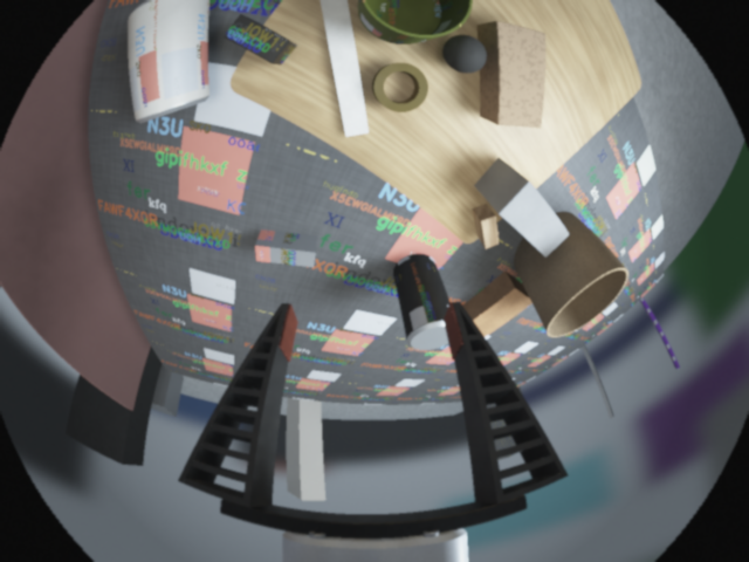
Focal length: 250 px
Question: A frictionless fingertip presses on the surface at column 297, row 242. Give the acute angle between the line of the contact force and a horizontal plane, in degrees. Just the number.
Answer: 0

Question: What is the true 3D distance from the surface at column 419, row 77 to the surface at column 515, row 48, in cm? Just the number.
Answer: 10

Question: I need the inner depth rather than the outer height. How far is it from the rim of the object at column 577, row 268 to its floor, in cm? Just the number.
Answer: 13

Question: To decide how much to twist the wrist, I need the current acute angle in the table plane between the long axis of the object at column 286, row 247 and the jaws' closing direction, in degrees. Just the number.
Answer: 15

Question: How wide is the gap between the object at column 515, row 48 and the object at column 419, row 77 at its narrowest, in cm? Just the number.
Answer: 6

